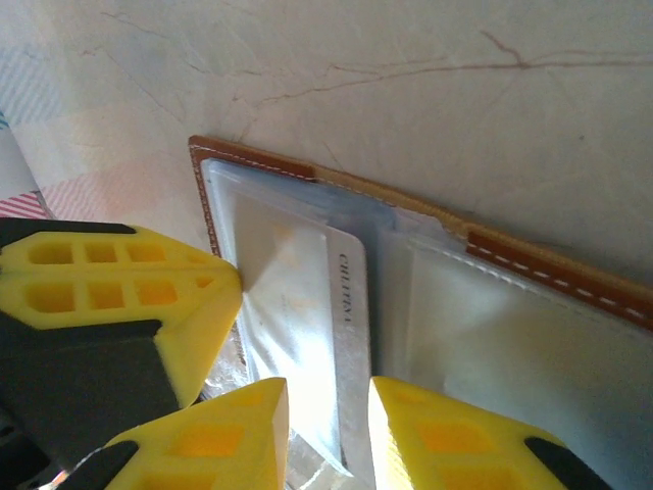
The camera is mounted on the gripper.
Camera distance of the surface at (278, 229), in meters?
0.106 m
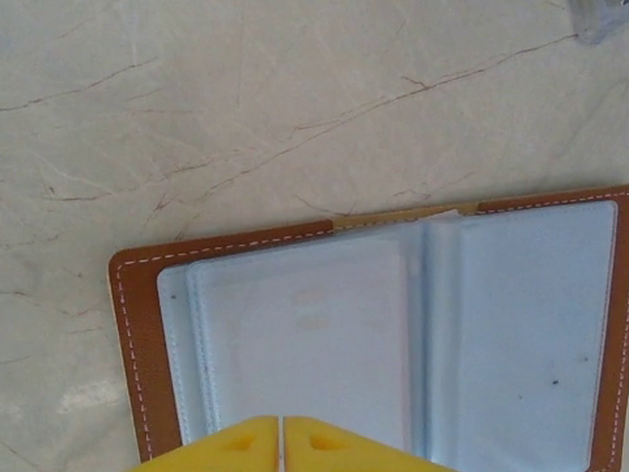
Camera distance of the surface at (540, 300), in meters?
0.157 m
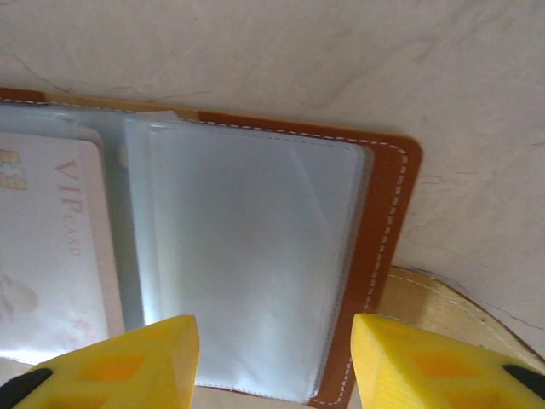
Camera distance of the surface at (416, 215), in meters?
0.097 m
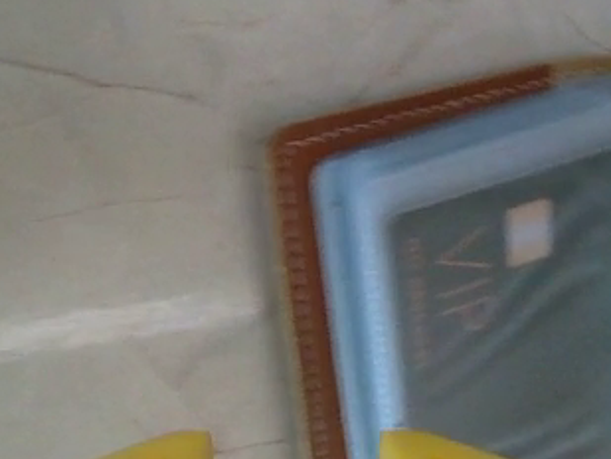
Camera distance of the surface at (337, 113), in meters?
0.133 m
